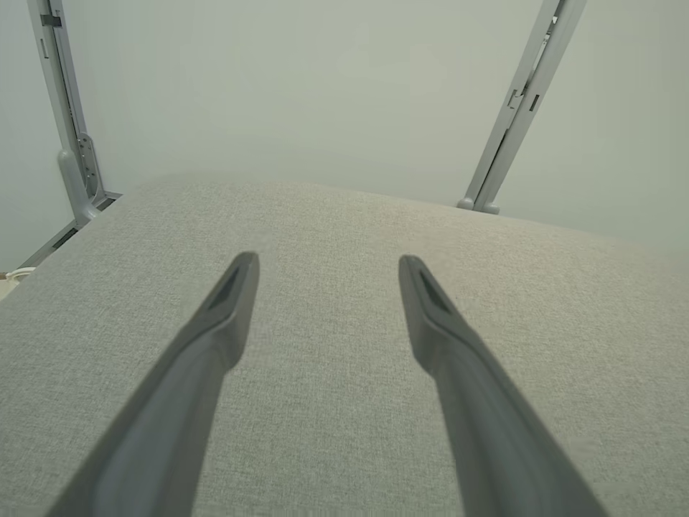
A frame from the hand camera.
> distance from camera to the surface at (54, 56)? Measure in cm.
67.2 centimeters
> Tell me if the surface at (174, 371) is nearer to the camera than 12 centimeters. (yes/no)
yes
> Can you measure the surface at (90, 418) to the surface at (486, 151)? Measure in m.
0.867 meters
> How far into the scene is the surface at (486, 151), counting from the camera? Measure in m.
0.830 meters
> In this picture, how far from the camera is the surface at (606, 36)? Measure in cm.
68.9 centimeters
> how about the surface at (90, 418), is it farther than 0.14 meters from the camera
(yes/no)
yes
